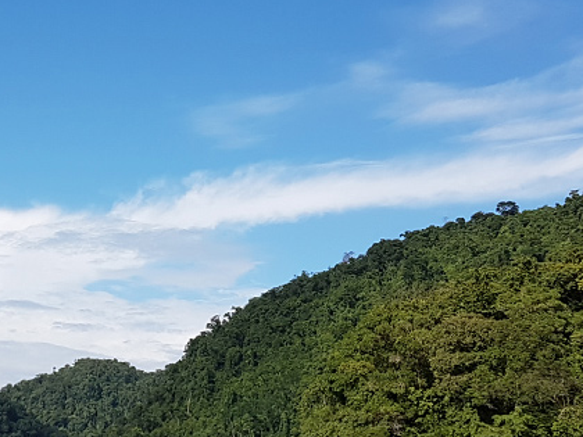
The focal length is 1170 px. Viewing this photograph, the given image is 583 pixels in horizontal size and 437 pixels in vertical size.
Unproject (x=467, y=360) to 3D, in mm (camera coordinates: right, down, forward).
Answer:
(11394, 9442, 80531)

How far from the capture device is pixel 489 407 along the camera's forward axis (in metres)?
81.1

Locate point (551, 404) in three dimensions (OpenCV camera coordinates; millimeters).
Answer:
(16366, 11990, 78651)

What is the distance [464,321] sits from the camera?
8301cm

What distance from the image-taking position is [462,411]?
80.2 m

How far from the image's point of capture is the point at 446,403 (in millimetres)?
81528

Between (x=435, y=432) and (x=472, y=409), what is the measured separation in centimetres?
292

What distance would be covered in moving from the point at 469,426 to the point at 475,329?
725 cm

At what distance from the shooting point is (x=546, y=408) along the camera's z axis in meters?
78.8

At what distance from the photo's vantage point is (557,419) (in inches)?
2930

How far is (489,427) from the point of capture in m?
76.5

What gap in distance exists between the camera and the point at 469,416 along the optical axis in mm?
79115

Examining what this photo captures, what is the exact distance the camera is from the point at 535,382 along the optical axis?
3024 inches

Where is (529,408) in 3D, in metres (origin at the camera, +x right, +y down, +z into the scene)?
(14.95, 12.24, 78.32)
